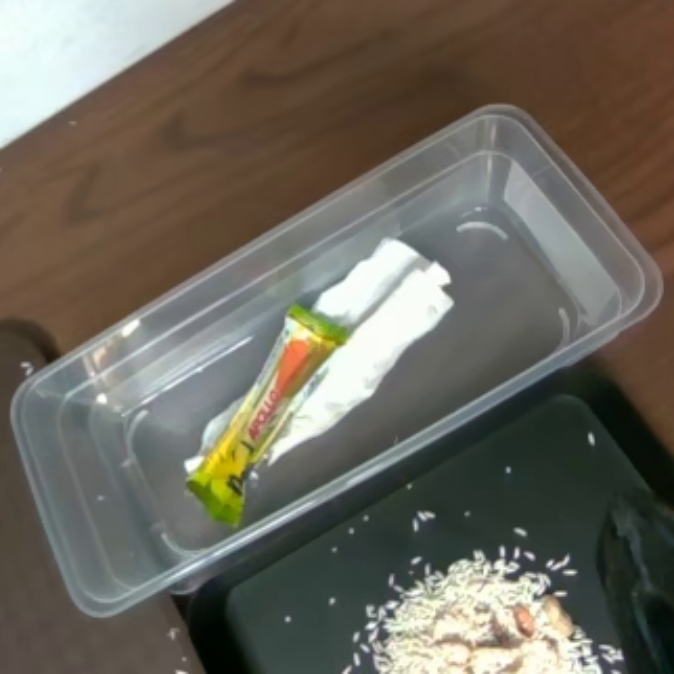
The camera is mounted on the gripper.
Prompt: Give the horizontal offset in the image from the fingertips to the orange-and-green wrapper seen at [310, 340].
A. right by 32mm
B. left by 32mm
Response: A. right by 32mm

Prompt: Along the approach axis only, how far from the fingertips to the orange-and-green wrapper?
A. 301mm
B. 183mm
Response: A. 301mm

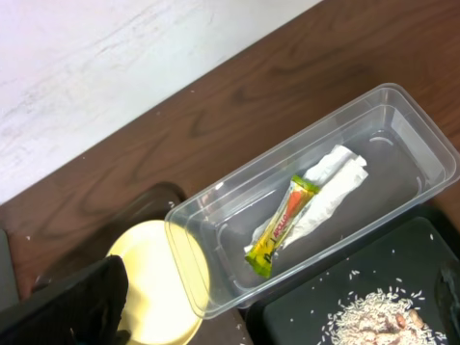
Prompt: Give the horizontal offset in the image from the fingertips to the orange-and-green wrapper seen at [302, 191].
A. left by 32mm
B. right by 32mm
Response: B. right by 32mm

Prompt: Along the approach axis only, how far from the fingertips to the orange-and-green wrapper?
A. 206mm
B. 442mm
C. 647mm
D. 302mm
Response: D. 302mm

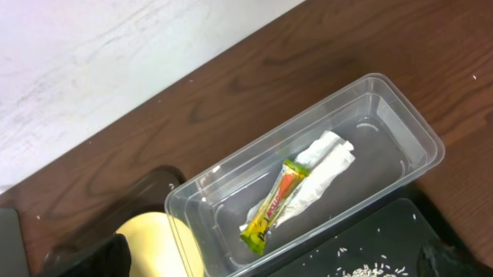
Prompt: Give the horizontal offset in the image from the fingertips to the orange-and-green wrapper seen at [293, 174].
A. right by 32mm
B. left by 32mm
Response: A. right by 32mm

Prompt: Along the approach axis only, how far from the fingertips to the orange-and-green wrapper?
A. 302mm
B. 170mm
C. 96mm
Response: A. 302mm

